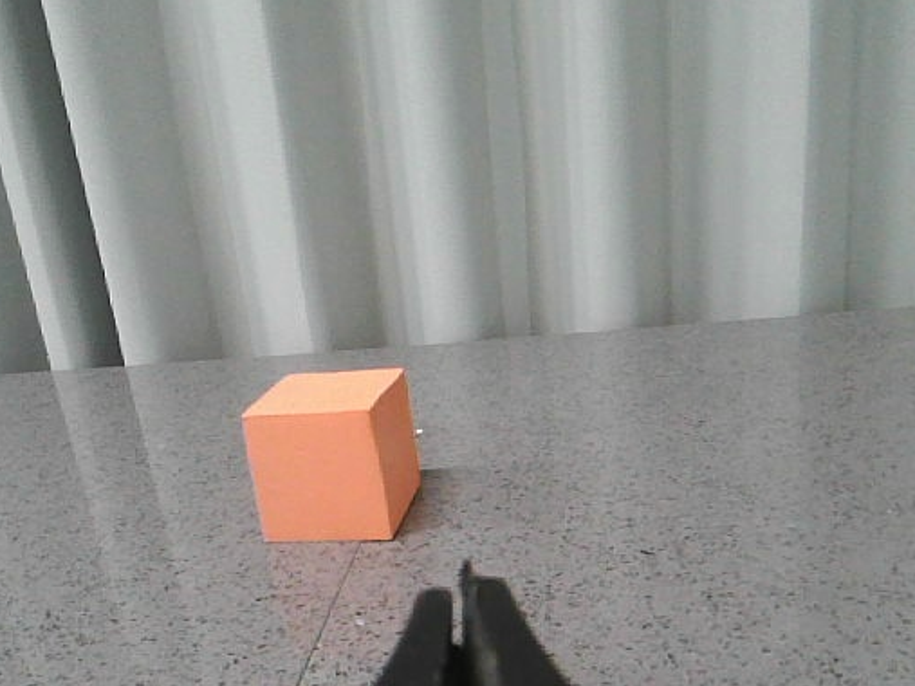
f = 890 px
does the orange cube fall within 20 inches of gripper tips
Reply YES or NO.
YES.

